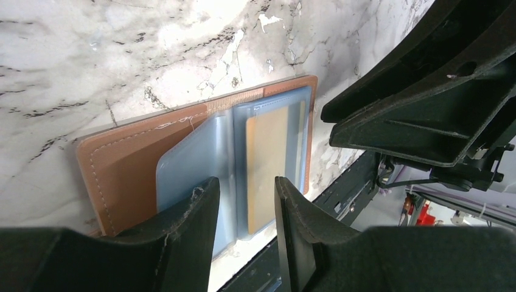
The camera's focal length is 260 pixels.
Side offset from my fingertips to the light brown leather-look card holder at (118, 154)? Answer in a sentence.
Centering the tool tip on the light brown leather-look card holder at (118, 154) calls for a sideways translation of 4.9 centimetres left.

